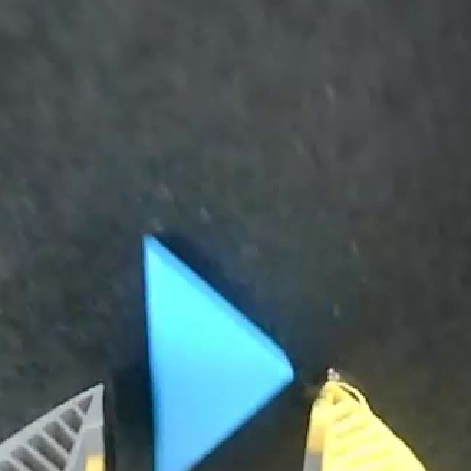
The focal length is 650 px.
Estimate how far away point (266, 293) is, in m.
0.11
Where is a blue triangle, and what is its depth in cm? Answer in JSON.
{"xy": [218, 369], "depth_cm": 10.9}
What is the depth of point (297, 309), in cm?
11.4
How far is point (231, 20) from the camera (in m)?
0.09
